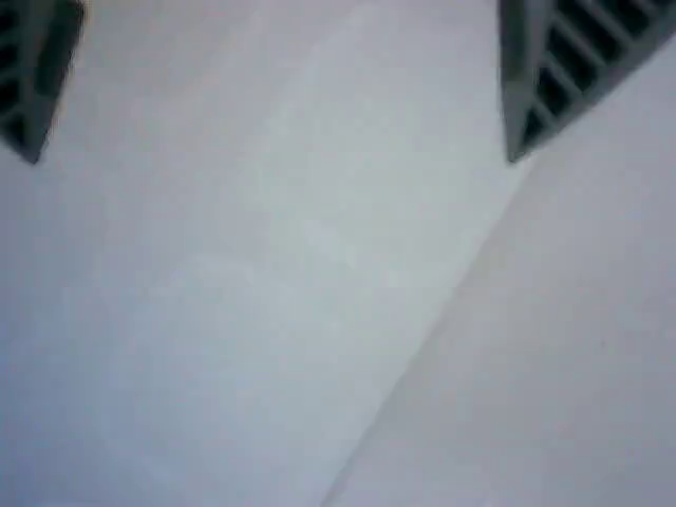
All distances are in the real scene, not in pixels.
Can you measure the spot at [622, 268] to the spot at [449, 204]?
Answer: 3.6 in.
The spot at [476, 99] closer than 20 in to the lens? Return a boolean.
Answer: True
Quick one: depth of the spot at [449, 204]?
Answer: 9.7 in.
